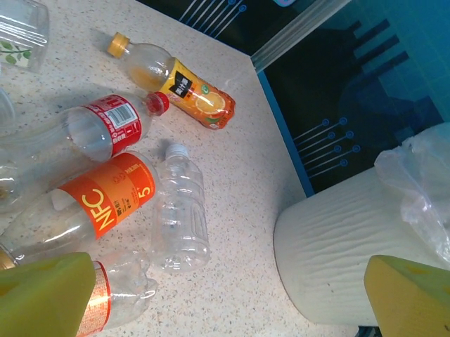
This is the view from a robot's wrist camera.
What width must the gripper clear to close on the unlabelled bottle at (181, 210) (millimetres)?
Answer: I'd say 56 mm.
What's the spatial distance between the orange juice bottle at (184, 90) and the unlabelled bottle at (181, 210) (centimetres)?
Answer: Roughly 19.5 cm.
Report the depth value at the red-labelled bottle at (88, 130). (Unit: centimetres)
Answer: 25.7 cm or so.
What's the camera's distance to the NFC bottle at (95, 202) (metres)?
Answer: The depth is 0.232 m.
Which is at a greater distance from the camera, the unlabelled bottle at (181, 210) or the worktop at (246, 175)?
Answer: The worktop, I'd say.
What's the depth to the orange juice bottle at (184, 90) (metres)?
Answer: It's 0.401 m away.
